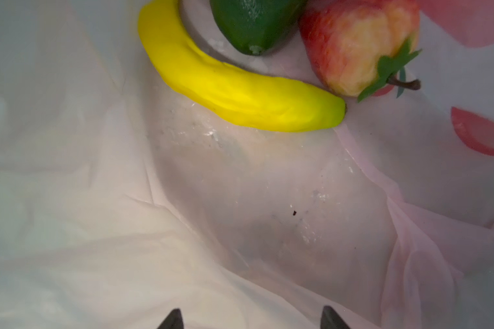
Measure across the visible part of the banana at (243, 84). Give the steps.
Actual span ≈ 14.9 cm
Edges: (139, 14), (311, 130)
Apparent span = √((311 − 139)² + (130 − 14)²) = 207 px
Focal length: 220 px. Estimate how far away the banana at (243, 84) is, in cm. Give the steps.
Distance from the camera = focal length × actual span / apparent span = 220 × 14.9 / 207 = 15.8 cm
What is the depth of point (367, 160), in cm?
16.5
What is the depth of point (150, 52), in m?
0.158
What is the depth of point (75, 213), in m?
0.176
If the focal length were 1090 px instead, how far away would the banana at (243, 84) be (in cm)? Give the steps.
Distance from the camera = focal length × actual span / apparent span = 1090 × 14.9 / 207 = 78.5 cm
